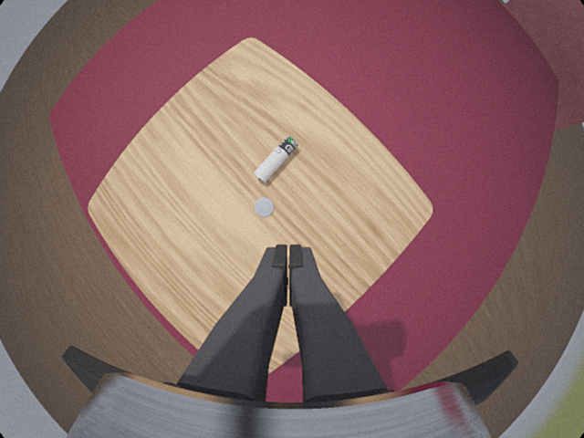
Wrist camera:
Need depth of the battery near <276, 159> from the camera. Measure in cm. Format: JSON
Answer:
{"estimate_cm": 20.5}
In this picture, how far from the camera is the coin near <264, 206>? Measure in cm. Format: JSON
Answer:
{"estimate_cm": 21.7}
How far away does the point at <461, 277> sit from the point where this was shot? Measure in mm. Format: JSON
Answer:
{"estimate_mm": 227}
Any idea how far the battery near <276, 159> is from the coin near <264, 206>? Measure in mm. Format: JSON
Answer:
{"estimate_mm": 47}
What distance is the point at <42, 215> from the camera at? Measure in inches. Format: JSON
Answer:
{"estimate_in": 34.8}
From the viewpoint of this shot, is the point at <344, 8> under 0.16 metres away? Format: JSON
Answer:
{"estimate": false}
